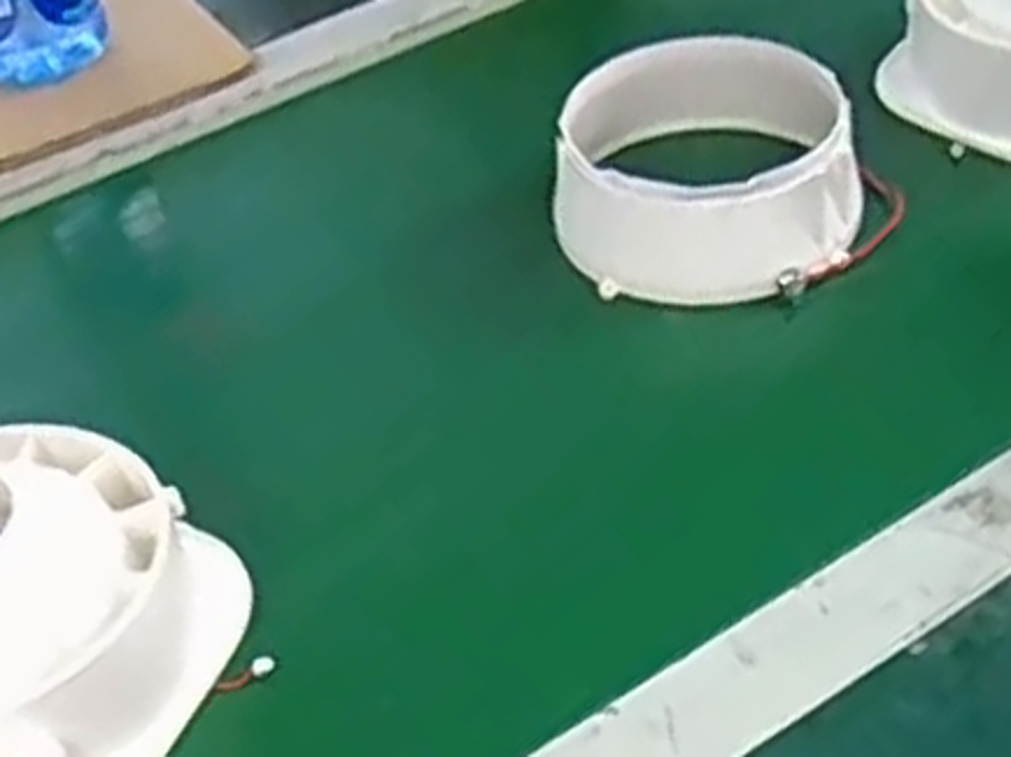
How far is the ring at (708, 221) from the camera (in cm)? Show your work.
Endpoints: (553, 184), (862, 182)
Physical span ≈ 12.8 cm
Apparent span = √((862 − 553)² + (184 − 182)²) = 309 px
Focal length ≈ 1540 px
Distance from the camera = focal length × physical span / apparent span = 1540 × 12.8 / 309 = 63.8 cm
